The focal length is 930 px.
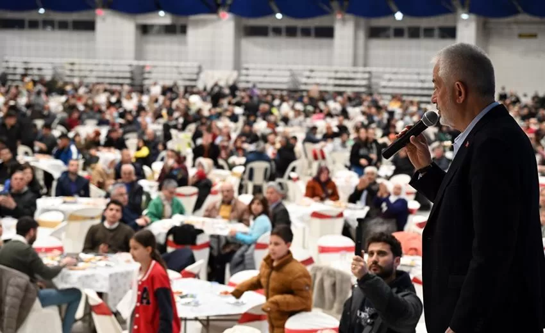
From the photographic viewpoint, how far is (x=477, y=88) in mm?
2357

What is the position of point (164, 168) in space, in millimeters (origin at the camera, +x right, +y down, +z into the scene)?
(-1477, 22, 12648)

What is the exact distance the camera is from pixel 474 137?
2.32 m

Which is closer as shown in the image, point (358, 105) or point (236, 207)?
point (236, 207)

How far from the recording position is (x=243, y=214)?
1022 centimetres

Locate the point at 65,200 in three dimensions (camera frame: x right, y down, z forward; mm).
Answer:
(-2536, 419, 11312)

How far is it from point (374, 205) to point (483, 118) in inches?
319

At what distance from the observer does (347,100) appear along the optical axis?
28172 mm

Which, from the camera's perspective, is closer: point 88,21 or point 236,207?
point 236,207

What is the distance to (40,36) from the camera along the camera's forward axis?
37750 mm

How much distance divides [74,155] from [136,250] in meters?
9.77

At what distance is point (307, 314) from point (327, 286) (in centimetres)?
170

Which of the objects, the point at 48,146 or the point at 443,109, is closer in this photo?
the point at 443,109

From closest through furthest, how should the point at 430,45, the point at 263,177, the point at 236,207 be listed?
1. the point at 236,207
2. the point at 263,177
3. the point at 430,45

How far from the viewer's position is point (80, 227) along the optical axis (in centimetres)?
1005

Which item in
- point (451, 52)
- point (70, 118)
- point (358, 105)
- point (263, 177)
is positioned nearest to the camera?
point (451, 52)

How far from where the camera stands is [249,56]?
36.1 metres

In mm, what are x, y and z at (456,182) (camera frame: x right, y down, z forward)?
(463, 40, 2330)

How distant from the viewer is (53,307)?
22.6 ft

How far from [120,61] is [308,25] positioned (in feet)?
24.1

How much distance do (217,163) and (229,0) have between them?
1951cm

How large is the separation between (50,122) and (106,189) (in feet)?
17.7

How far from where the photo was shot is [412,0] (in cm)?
3112
